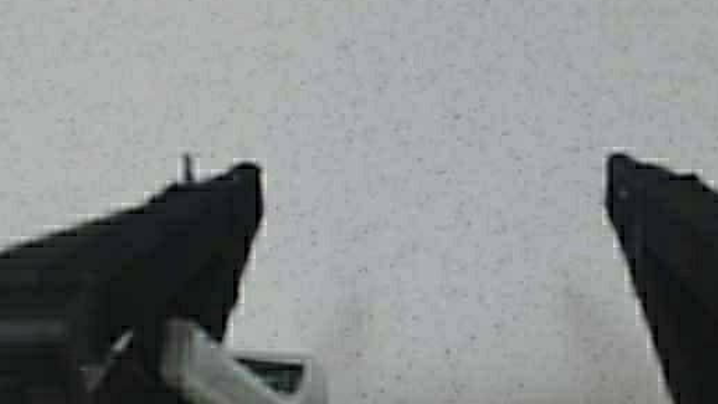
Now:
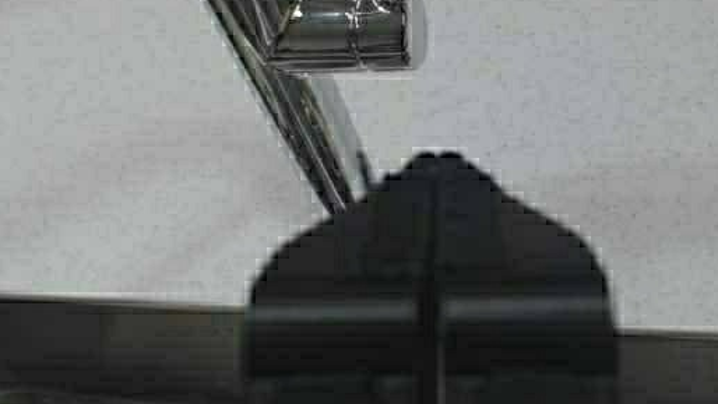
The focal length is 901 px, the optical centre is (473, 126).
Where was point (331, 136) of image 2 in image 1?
out of view
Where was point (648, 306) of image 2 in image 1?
out of view
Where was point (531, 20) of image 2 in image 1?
[443, 123]
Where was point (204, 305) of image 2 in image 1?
out of view
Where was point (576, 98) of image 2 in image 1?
[514, 266]
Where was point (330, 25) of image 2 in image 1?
out of view
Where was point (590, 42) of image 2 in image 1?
[531, 164]
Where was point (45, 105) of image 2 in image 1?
out of view
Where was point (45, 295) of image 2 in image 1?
out of view
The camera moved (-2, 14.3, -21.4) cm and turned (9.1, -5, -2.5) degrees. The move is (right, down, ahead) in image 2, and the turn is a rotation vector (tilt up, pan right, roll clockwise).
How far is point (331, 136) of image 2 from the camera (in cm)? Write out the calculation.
In image 1: out of view, so can't triangulate
Depth ≈ 41.1 cm
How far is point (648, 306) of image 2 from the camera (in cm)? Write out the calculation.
In image 1: out of view, so can't triangulate
Depth ≈ 49.2 cm
